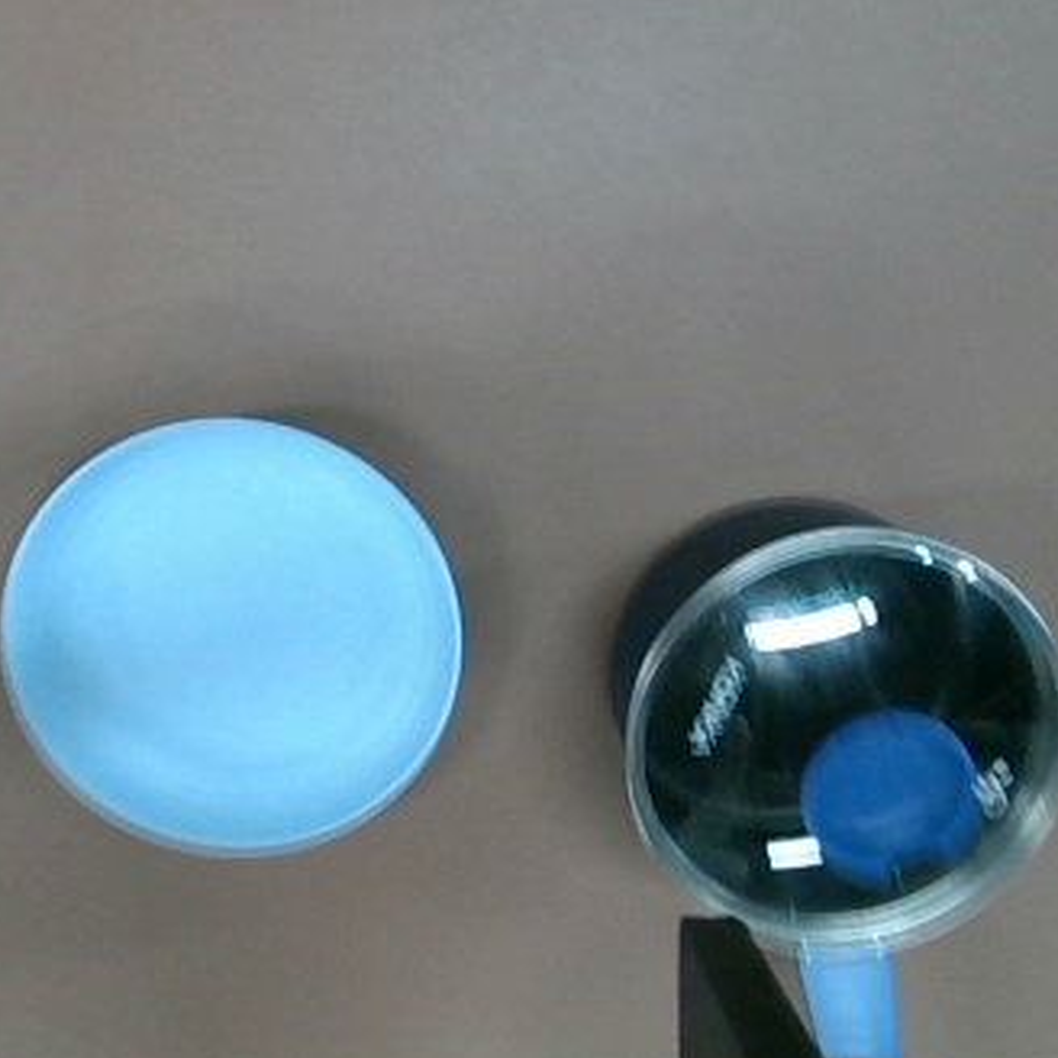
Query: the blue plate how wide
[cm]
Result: 20.5 centimetres.
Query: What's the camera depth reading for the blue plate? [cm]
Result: 55.9 centimetres.
